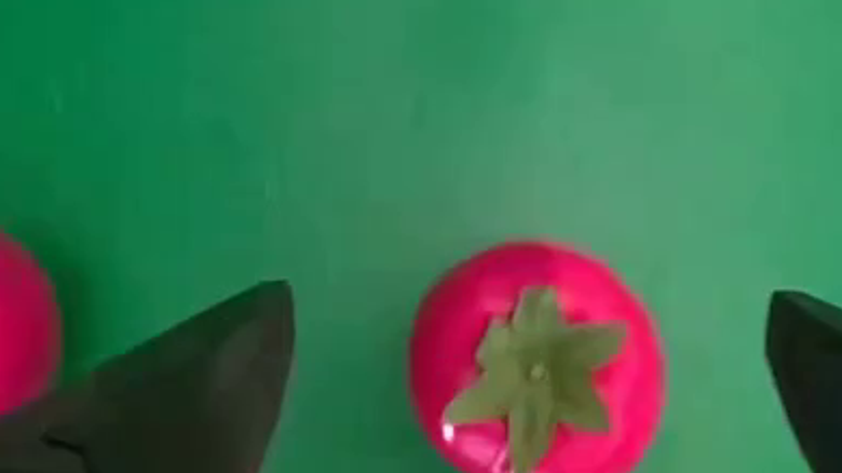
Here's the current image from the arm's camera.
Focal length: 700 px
Distance from the fingertips to the red fruit near (536, 383): 5.4 centimeters.
The red tomato near (473, 299) lies roughly 6.3 centimeters from the fingertips.
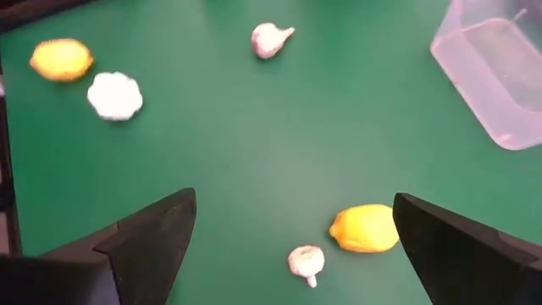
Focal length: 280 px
Distance from the fingertips to the lemon near (364, 231): 17.8 centimeters.
The white bulb near (113, 94) lies roughly 31.4 centimeters from the fingertips.
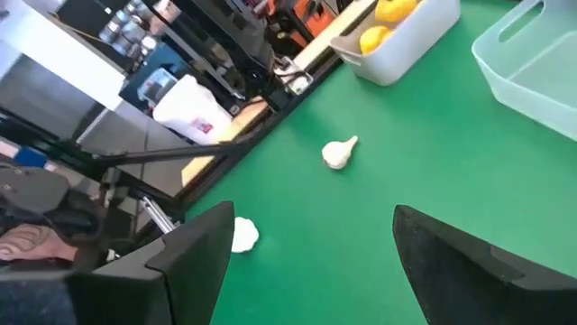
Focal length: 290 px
Distance from the fingertips to the white garlic bulb near (337, 150): 35.9 centimeters.
